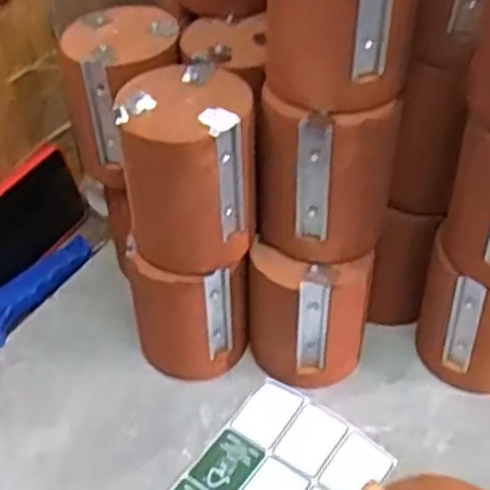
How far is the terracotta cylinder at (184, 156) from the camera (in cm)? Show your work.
Opposite edges: (178, 63), (204, 274)
True size ~ 12.8 cm
Size in the image = sqrt((204 - 178)**2 + (274 - 63)**2) = 213 px
Focal length ~ 770 px
Depth = focal length * true size / size in the image = 770 * 12.8 / 213 = 46.3 cm
